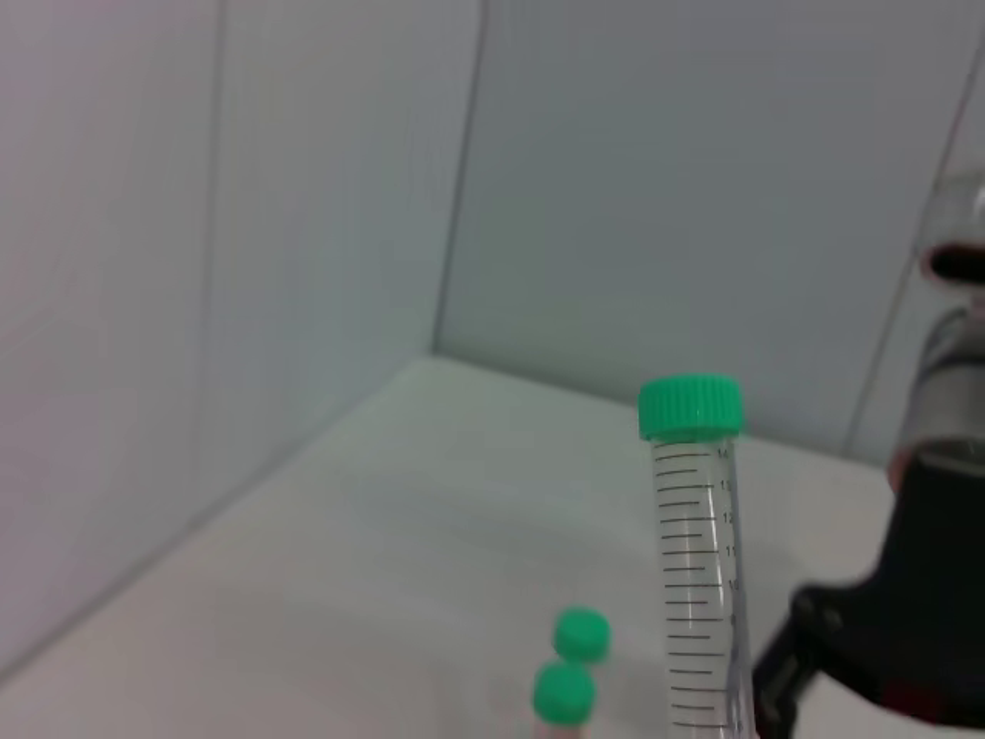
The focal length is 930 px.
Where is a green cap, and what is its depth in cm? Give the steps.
Position in the image: (562, 699)
Opposite edges: (535, 689), (592, 699)
Apparent size = sqrt((592 - 535)**2 + (699 - 689)**2) = 58 px
Physical size ~ 1.9 cm
Depth = focal length * physical size / apparent size = 930 * 1.9 / 58 = 30.5 cm
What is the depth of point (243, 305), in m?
0.540
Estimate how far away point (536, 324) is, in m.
0.852
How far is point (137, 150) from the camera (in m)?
0.416
